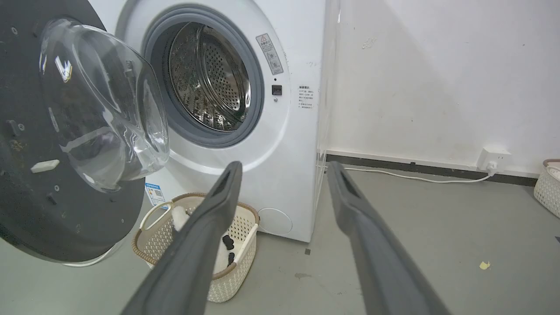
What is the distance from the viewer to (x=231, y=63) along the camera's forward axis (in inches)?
32.25

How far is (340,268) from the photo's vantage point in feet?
1.99

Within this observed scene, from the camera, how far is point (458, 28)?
27.89 inches

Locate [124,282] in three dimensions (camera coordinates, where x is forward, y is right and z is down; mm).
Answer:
(579, -431, 357)

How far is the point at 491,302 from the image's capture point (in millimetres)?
502

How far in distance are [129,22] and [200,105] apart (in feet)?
1.03

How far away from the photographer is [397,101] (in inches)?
34.48

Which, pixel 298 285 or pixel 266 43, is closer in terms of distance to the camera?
pixel 266 43

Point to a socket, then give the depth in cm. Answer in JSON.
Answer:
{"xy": [494, 158], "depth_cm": 83.4}

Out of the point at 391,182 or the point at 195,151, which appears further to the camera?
the point at 391,182

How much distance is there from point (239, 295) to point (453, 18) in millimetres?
1095

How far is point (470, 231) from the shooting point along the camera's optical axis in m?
0.69

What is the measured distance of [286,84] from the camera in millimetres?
455

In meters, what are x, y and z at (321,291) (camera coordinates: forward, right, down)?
(0.555, 0.111, 0.358)

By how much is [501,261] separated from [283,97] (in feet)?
2.59

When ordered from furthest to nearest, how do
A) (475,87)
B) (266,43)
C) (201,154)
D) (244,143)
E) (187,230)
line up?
1. (475,87)
2. (201,154)
3. (244,143)
4. (266,43)
5. (187,230)

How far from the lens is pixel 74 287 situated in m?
0.57

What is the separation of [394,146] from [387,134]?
0.219ft
